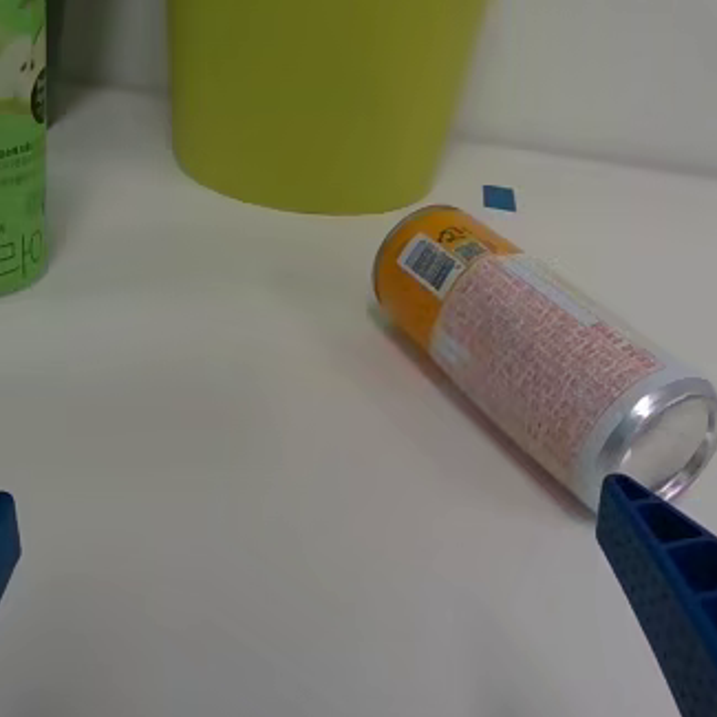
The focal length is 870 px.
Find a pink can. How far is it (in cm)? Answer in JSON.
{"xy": [546, 349], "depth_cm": 27.4}
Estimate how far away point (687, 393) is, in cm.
25.1
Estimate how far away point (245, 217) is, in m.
0.45
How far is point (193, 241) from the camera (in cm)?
41.6
